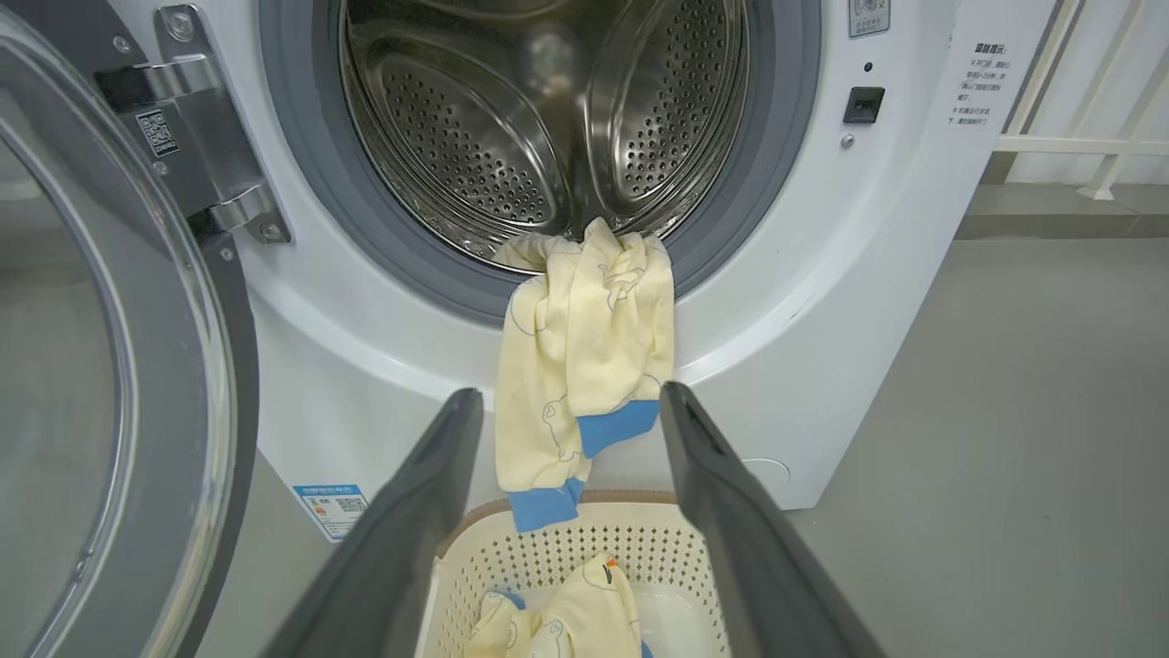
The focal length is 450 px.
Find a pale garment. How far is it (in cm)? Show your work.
Pixel: (586, 355)
Edge pixels: (499, 375), (670, 375)
Apparent size = 670 - 499 = 171 px
Actual size ≈ 14.0 cm
Distance from the camera = focal length * actual size / apparent size = 450 * 14.0 / 171 = 36.8 cm
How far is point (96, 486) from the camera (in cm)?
18.1
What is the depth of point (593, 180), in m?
0.330
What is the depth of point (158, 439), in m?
0.193
